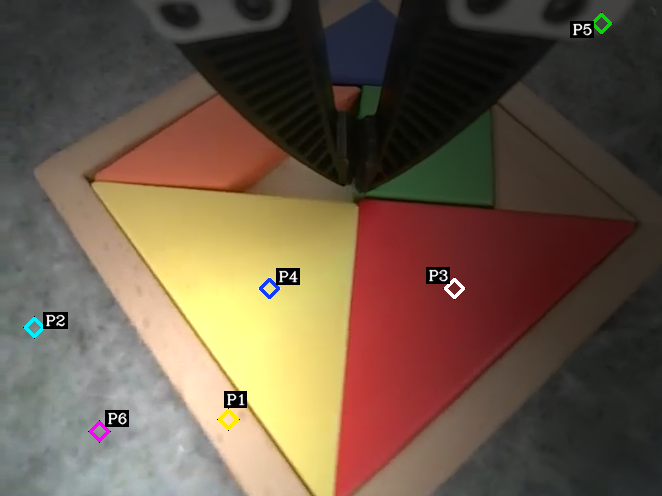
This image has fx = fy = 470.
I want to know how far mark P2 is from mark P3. 10.4 centimeters
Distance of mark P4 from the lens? 11.6 centimeters
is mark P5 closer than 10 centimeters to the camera yes
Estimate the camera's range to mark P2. 11.6 centimeters
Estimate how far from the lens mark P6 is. 10.7 centimeters
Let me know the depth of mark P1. 10.4 centimeters
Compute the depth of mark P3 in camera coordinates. 11.8 centimeters
